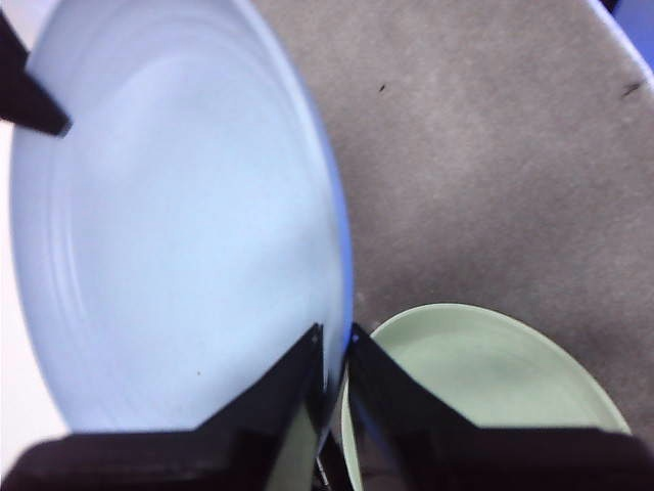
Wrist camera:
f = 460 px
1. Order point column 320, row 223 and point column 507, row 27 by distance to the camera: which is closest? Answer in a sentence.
Comparing point column 320, row 223 with point column 507, row 27, the nearer to the camera is point column 320, row 223.
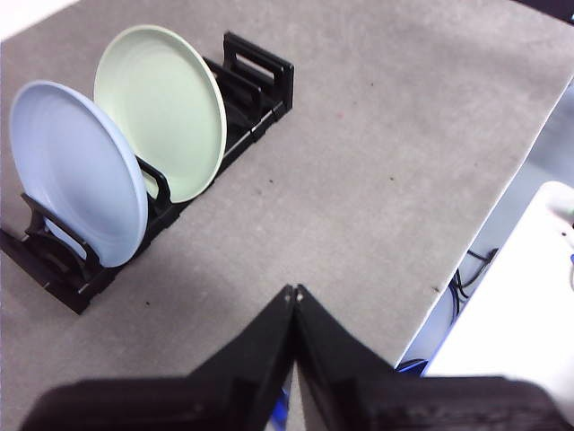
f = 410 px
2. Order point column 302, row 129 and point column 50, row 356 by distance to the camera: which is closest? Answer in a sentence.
Comparing point column 302, row 129 with point column 50, row 356, the nearer to the camera is point column 50, row 356.
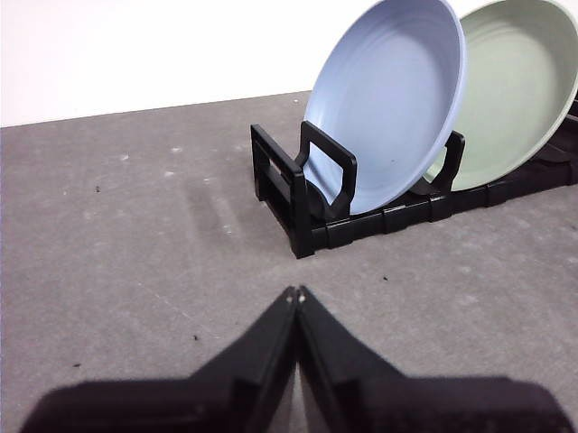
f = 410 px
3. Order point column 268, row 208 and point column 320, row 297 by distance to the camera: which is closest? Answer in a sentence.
Comparing point column 268, row 208 with point column 320, row 297, the nearer to the camera is point column 320, row 297.
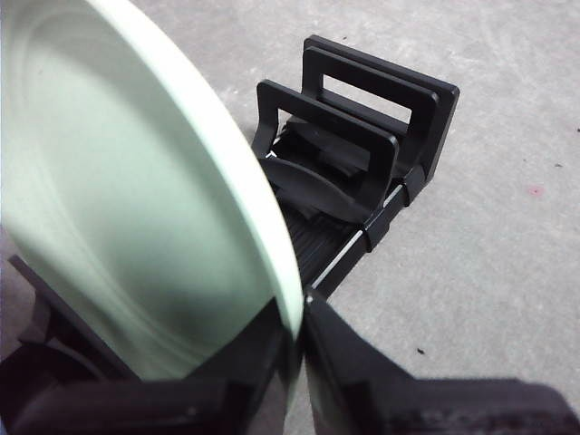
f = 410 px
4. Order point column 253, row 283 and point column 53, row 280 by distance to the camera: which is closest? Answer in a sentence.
Comparing point column 253, row 283 with point column 53, row 280, the nearer to the camera is point column 253, row 283.
